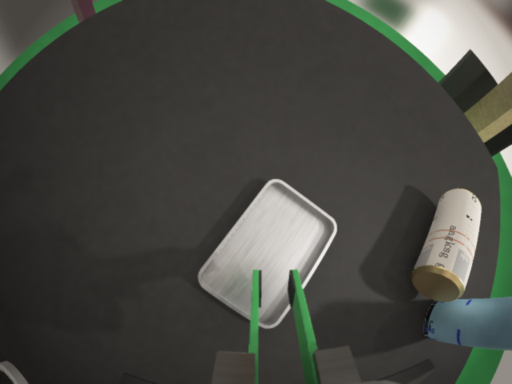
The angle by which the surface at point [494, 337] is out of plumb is 0 deg.
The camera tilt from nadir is 21 deg.
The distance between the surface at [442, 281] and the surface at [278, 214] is 17.3cm.
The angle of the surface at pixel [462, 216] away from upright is 45 deg.
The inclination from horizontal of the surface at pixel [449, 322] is 90 deg.
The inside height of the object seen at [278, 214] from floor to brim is 0.8cm.
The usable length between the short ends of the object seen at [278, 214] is 10.0cm.
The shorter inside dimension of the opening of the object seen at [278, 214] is 6.7cm.
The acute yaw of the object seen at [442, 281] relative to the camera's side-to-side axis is 44 deg.
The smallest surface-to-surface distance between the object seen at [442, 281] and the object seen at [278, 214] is 10.0cm.
